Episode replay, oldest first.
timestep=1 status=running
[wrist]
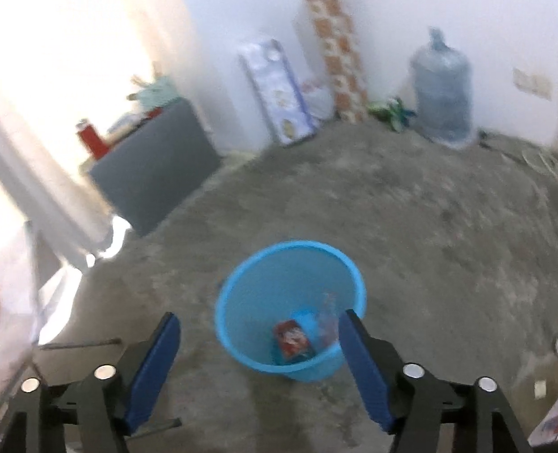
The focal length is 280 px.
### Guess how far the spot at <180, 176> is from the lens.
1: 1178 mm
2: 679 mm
1

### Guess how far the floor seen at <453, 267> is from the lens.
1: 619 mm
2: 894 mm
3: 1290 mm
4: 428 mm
1

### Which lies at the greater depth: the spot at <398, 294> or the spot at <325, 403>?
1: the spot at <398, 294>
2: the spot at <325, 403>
1

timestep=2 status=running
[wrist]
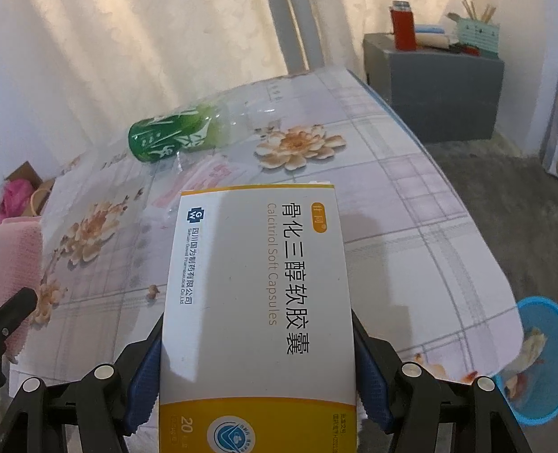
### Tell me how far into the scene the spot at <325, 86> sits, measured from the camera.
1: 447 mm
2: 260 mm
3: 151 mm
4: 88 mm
1

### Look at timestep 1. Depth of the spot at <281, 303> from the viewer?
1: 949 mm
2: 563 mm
2

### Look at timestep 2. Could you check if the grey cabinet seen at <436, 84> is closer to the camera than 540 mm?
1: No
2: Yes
1

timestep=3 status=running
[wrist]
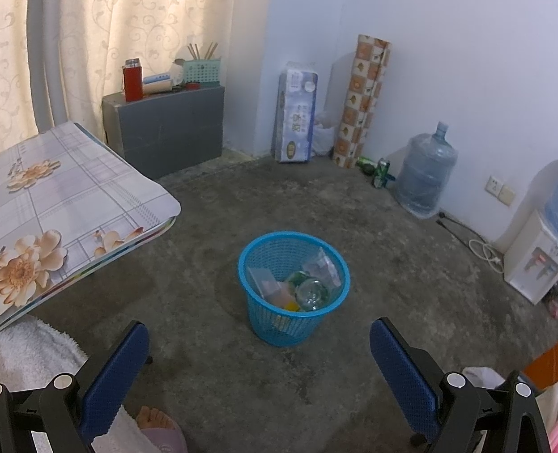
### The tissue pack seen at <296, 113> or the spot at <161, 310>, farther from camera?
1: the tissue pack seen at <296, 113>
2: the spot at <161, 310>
1

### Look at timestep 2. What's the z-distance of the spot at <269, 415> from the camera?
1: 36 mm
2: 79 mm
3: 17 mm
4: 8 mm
2

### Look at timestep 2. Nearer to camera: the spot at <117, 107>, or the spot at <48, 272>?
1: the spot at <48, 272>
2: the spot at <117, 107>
1

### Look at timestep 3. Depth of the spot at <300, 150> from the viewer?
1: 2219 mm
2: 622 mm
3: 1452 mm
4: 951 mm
3

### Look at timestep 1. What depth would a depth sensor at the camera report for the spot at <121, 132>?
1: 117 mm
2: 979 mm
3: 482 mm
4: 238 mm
2

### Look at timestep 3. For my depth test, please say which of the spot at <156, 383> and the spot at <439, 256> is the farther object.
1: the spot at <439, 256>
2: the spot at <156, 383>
1

